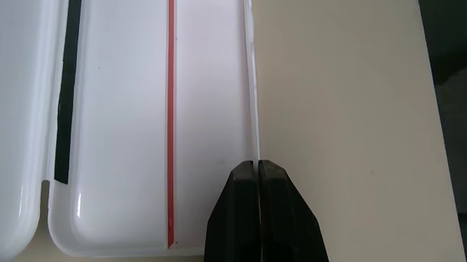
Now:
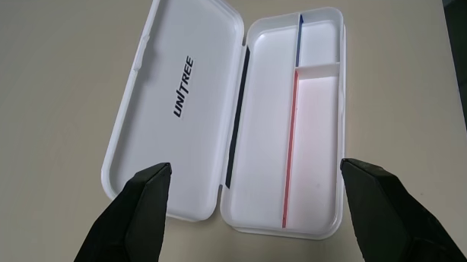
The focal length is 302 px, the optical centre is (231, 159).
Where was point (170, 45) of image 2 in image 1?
out of view
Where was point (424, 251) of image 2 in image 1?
on the gripper
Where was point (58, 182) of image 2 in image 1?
out of view
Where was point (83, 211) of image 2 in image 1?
out of view
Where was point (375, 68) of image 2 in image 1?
out of view
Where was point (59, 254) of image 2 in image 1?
out of view
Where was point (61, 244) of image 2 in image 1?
out of view
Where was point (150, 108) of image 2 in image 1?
out of view
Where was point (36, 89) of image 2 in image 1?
out of view
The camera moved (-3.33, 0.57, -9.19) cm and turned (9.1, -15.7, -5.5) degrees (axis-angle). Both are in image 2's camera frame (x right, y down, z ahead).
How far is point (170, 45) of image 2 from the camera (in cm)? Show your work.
Match in image 1: out of view, so can't triangulate
Estimated depth ≈ 22.7 cm
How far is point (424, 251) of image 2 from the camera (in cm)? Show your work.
Match in image 1: it moves with the camera, so can't triangulate
Estimated depth ≈ 7.3 cm
